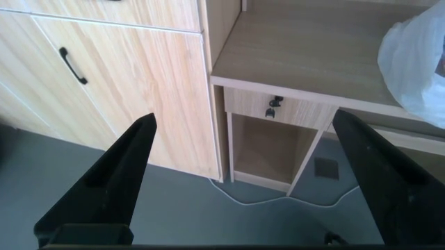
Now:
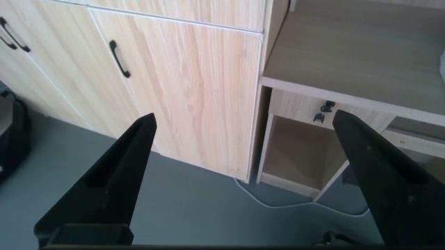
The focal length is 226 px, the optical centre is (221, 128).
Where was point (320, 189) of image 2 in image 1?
[290, 183]
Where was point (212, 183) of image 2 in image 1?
[187, 185]
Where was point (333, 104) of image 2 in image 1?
[281, 99]
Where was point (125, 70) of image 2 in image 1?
[81, 77]
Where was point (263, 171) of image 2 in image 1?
[235, 169]
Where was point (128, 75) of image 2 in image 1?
[84, 81]
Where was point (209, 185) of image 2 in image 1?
[185, 187]
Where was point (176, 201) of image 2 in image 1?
[151, 205]
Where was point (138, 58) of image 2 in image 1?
[91, 64]
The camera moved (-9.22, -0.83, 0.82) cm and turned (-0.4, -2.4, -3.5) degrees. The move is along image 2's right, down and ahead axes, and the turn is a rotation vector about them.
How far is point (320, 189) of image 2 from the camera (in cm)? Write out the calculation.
Same point in image 1: (290, 183)
Lens distortion: small
With the camera's turn undone = (290, 183) rotated by (0.4, 2.4, 3.5) degrees = (297, 187)
Shift in x = 297 - 320 = -23 px
Pixels from centre = 297 - 221 = 76 px
Depth = (focal length * move right - pixels from centre * move ahead) / shift = (226 * (-9.22) - 76 * 0.82) / (-23) = (-2083.72 - 62.32) / (-23) = -2146.04 / (-23) = 93.3 cm
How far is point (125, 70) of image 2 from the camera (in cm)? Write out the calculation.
Same point in image 1: (81, 77)
Lens distortion: small
With the camera's turn undone = (81, 77) rotated by (0.4, 2.4, 3.5) degrees = (97, 69)
Shift in x = 97 - 125 = -28 px
Pixels from centre = 97 - 221 = -124 px
Depth = (focal length * move right - pixels from centre * move ahead) / shift = (226 * (-9.22) - (-124) * 0.82) / (-28) = (-2083.72 - (-101.68)) / (-28) = -1982.04 / (-28) = 70.8 cm
